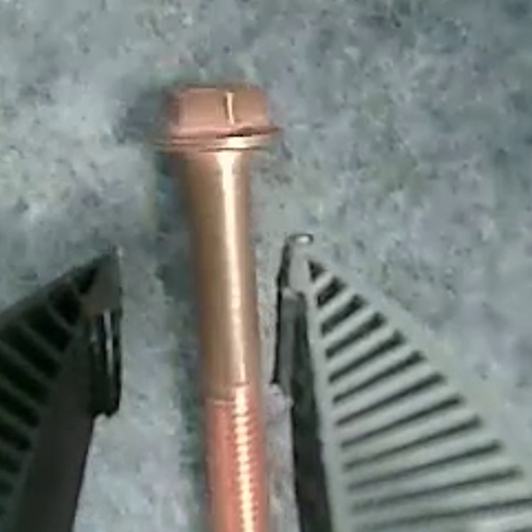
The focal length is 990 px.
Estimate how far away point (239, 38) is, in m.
0.158
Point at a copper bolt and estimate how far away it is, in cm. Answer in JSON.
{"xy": [217, 126], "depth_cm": 14.8}
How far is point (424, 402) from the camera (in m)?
0.098
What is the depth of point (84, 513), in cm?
16.2
